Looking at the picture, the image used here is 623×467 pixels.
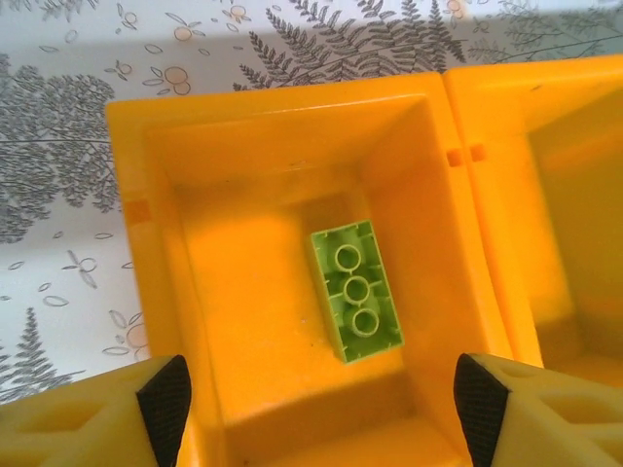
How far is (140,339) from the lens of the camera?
18.0 centimetres

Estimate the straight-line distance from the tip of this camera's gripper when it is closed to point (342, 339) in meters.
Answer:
0.089

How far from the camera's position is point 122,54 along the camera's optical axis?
19.4cm

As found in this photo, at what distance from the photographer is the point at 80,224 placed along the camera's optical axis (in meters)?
0.180

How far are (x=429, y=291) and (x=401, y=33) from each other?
0.542 feet

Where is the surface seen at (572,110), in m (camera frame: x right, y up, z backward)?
(0.138, 0.066, -0.201)

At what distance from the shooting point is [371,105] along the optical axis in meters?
0.140

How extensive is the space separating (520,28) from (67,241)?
30.5 centimetres

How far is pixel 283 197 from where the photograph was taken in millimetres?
201

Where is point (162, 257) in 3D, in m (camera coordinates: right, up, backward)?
(-0.046, -0.007, -0.115)

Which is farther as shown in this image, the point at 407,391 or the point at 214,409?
the point at 407,391

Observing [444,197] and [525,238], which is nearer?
[444,197]

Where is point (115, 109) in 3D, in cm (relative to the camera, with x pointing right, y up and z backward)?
(-6.1, 3.8, -11.6)

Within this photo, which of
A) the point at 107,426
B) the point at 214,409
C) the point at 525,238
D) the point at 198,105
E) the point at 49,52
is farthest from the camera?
the point at 525,238

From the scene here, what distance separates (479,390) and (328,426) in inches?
5.19

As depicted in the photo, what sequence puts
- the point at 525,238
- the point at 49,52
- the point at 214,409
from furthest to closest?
the point at 525,238
the point at 49,52
the point at 214,409

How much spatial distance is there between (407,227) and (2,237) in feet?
0.606

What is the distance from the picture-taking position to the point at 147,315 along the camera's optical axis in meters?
0.111

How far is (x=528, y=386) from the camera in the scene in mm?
71

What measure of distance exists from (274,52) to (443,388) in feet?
0.647

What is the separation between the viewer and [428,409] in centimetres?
19.5

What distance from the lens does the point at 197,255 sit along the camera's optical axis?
187mm

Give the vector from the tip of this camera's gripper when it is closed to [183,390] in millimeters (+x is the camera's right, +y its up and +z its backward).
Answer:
(-34, -4, 3)

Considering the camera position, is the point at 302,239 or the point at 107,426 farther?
the point at 302,239

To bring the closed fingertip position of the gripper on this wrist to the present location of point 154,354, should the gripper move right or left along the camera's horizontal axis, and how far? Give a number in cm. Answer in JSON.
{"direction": "left", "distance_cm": 4.9}

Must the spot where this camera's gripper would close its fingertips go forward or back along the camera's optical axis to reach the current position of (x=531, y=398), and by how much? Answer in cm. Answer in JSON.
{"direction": "back", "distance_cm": 2.7}

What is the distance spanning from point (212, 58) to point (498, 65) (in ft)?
0.468
